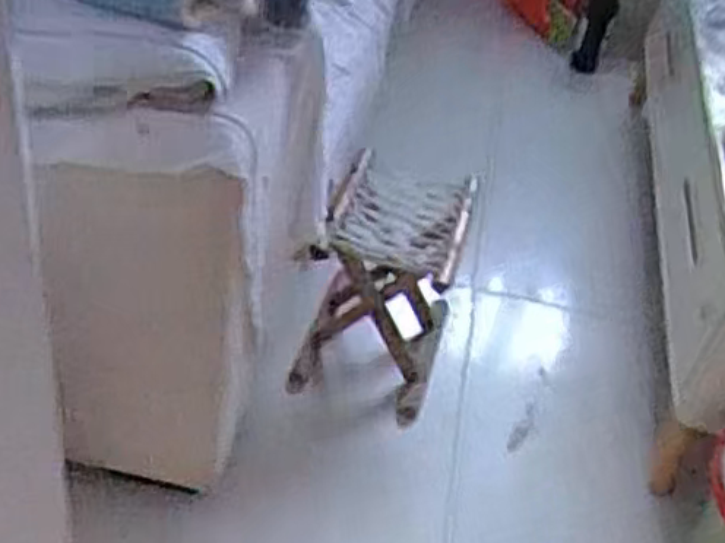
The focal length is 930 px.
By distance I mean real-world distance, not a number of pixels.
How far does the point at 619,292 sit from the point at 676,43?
0.69 metres

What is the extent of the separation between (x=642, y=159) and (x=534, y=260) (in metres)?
0.52

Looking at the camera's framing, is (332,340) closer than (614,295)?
Yes

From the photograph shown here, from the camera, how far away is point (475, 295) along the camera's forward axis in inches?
71.82

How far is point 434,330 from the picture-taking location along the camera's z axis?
174.0 cm

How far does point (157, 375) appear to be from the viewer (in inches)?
47.96

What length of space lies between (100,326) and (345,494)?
51.4 centimetres

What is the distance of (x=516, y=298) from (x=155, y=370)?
2.964 ft

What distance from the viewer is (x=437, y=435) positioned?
5.073ft

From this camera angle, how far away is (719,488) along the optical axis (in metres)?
1.31

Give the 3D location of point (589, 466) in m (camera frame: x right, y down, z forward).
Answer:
(0.388, 0.333, 1.572)

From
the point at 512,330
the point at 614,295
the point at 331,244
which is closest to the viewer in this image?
the point at 331,244

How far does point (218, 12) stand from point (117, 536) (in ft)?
2.42

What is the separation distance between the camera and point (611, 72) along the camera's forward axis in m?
2.63

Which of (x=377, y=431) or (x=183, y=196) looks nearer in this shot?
(x=183, y=196)

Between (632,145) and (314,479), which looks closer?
(314,479)

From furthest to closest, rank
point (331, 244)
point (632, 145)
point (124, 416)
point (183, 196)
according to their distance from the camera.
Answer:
point (632, 145) > point (331, 244) > point (124, 416) > point (183, 196)

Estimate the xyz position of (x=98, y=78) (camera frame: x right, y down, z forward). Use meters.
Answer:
(-0.268, -0.197, 0.947)

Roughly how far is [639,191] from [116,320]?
1.48m

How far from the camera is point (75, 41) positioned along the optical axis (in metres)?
0.93

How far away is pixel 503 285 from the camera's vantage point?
190.3cm

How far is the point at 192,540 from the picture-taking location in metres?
1.33

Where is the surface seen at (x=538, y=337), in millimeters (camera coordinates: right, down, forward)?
(348, 132, 1821)
